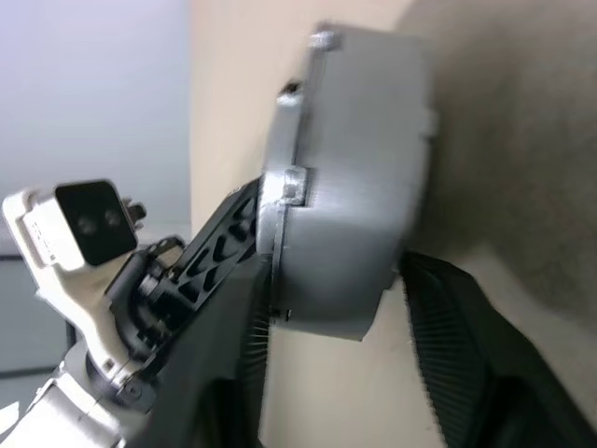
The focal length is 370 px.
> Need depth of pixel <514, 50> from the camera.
0.095 m, roughly.
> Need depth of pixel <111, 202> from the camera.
0.172 m, roughly.
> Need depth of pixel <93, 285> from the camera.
0.162 m, roughly.
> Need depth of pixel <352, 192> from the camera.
0.082 m, roughly.
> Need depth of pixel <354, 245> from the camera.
0.085 m, roughly.
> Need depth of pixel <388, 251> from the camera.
0.084 m, roughly.
